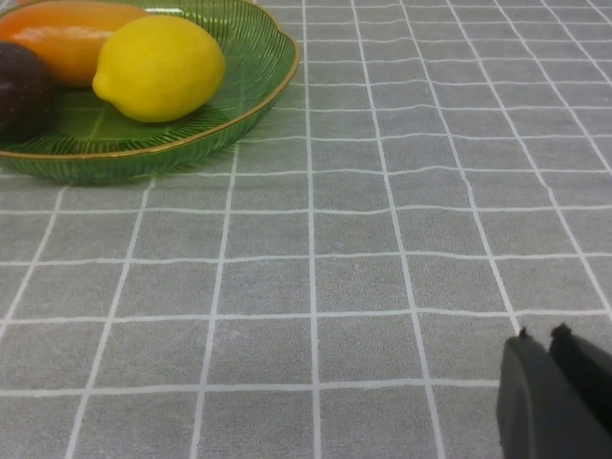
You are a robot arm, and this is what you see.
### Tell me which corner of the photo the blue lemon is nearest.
The lemon is yellow, not blue; it's nearest the top left.

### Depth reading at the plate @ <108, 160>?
0.31 m

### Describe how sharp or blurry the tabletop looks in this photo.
The grid lines are fairly clear, though the image is slightly soft overall.

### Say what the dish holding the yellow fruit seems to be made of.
It seems to be made of green glass.

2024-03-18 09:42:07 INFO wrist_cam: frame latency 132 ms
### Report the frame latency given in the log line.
132 ms

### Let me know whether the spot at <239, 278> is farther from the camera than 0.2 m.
Yep

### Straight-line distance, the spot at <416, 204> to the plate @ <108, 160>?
0.17 m

